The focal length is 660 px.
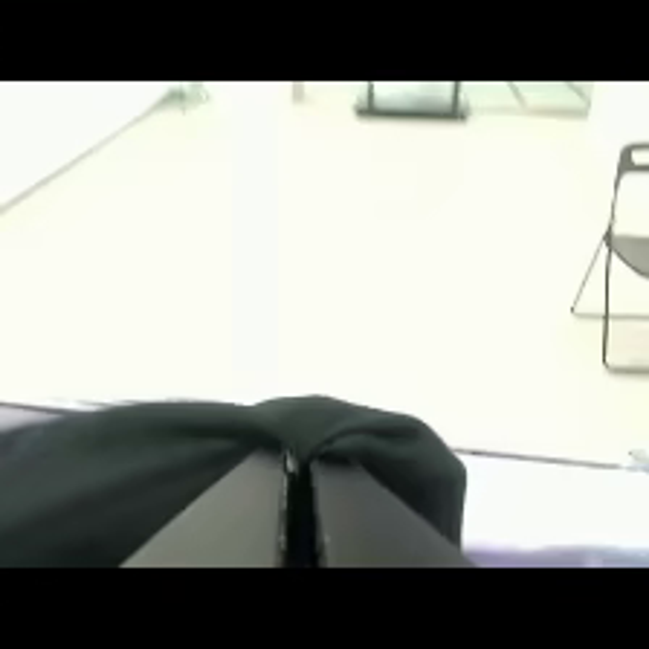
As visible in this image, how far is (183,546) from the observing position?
0.104 meters

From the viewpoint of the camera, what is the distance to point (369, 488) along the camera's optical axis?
0.128 metres

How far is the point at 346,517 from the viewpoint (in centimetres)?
11.6

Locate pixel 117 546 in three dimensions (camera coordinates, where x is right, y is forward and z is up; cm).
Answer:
(-3.8, 15.4, -4.3)

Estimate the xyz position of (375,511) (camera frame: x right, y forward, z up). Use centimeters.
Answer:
(1.6, 11.8, -2.7)

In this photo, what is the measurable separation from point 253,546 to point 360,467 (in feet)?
0.129

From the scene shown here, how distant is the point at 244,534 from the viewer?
10.9 cm

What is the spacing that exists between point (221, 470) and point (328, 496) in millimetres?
33

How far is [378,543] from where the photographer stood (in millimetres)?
106

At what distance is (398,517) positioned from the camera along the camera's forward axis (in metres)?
0.115

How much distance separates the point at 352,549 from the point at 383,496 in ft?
0.070

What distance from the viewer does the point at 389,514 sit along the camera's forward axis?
116 millimetres

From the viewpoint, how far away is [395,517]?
0.115 metres

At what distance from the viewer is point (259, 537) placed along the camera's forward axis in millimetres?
110

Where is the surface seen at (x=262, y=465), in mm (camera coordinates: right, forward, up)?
(-4, 140, -22)
